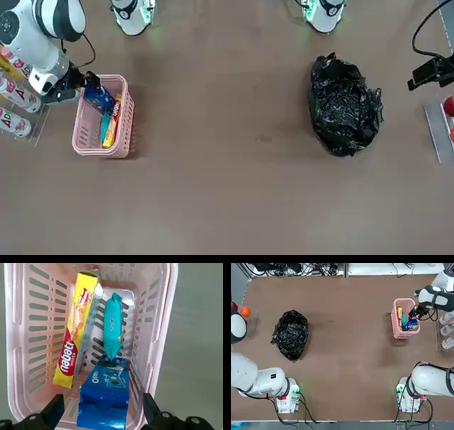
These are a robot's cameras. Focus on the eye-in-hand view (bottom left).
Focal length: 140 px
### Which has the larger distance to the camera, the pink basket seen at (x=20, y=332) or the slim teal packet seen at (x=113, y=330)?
The slim teal packet.

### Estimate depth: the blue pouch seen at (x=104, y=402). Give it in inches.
About 6 inches.

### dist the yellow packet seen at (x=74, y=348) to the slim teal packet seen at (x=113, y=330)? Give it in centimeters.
About 9 centimeters.

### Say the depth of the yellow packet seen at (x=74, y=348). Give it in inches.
About 9 inches.

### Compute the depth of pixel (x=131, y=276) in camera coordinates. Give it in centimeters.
About 24 centimeters.

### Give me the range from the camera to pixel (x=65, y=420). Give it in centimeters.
About 21 centimeters.

